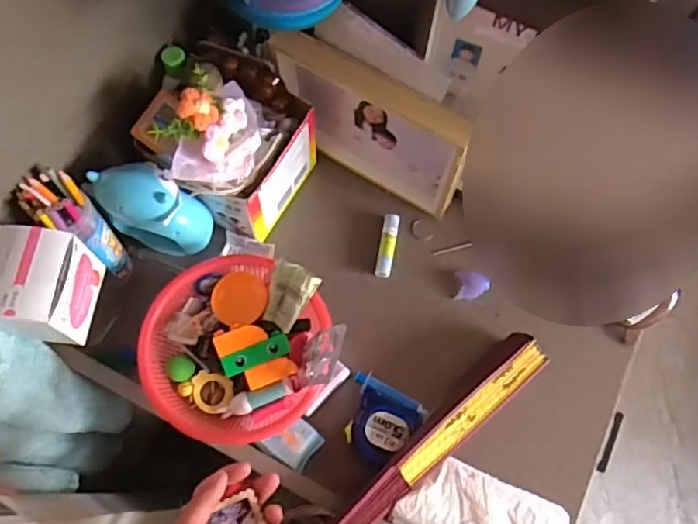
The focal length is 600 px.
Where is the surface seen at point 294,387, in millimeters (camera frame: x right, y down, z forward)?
(-53, 120, 577)

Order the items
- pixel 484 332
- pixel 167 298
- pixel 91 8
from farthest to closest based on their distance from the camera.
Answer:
pixel 484 332 > pixel 167 298 > pixel 91 8

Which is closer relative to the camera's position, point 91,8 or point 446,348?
point 91,8

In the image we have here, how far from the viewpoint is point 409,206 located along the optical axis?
2.259ft

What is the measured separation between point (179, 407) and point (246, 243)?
0.623ft

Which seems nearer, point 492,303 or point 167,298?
point 167,298

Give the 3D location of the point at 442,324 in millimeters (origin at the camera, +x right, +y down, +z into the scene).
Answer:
(101, 67, 647)

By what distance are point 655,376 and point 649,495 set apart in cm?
23.3

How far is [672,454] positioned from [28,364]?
116.3 cm

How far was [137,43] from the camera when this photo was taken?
564 millimetres

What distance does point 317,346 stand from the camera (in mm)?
560

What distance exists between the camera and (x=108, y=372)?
1.990 feet

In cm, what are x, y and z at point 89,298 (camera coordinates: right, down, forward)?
(-23.3, 3.2, 53.9)

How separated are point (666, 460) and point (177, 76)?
1.14 m

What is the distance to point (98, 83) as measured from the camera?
1.743 ft

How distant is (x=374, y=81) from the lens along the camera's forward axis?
0.56 meters

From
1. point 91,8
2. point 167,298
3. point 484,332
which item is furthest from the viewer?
point 484,332

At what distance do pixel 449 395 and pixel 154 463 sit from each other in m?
0.77

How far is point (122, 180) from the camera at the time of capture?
1.791 ft

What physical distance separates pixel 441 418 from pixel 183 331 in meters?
0.26

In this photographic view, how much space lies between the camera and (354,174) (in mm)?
702

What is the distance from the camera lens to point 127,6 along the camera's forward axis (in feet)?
1.73
